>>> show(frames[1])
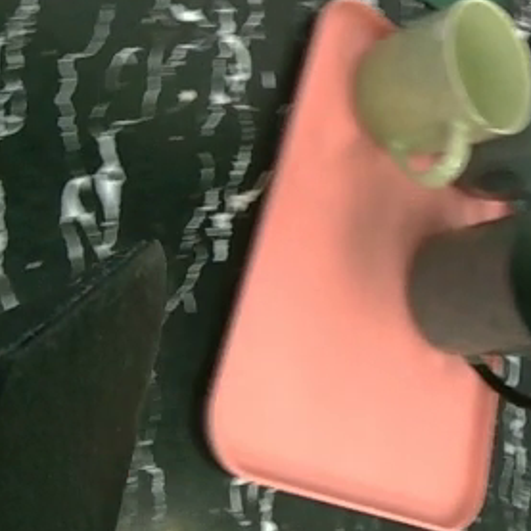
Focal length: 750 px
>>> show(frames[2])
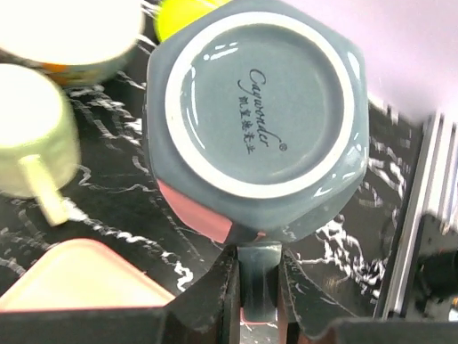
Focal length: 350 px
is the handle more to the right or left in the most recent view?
left
